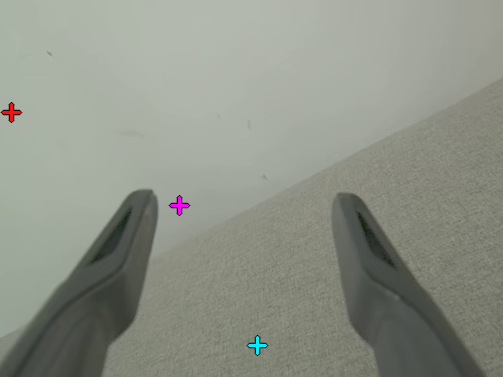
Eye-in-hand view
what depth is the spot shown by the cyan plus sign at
289 millimetres
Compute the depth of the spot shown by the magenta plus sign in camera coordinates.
750 millimetres
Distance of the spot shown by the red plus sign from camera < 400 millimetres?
No
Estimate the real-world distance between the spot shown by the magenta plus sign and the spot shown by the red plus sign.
293 millimetres
